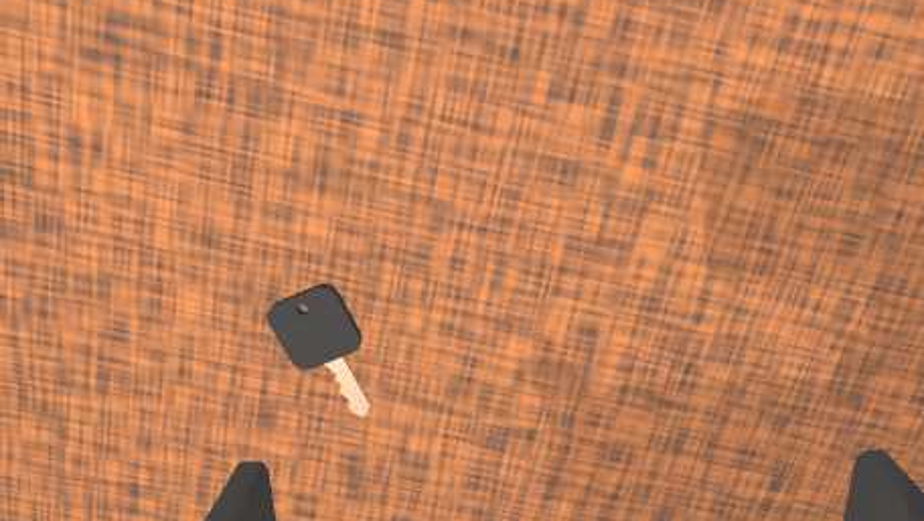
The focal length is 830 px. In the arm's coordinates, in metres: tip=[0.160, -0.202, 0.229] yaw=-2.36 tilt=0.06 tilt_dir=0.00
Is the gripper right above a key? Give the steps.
Key: pixel (321, 337)
Where the gripper would land: (540, 178)
Error right in the picture ≈ -0.078 m
Error up in the picture ≈ -0.057 m
Picture right, in the arm's axes = (cos(yaw), sin(yaw)) = (cos(-2.36), sin(-2.36)) = (-0.710, -0.704)
Picture up, in the arm's axes = (-sin(yaw), cos(yaw)) = (0.704, -0.710)
Move = error right · picture right + error up · picture up = -0.078 · (-0.710, -0.704) + (-0.057) · (0.704, -0.710) = (0.015, 0.095) m
Target = tip + move = (0.160, -0.202) + (0.015, 0.095) = (0.175, -0.107) m
Length of the move = √(0.015² + 0.095²) = 0.096 m
Lined up (within 0.02 m)? 0.096 ≥ 0.02, so no
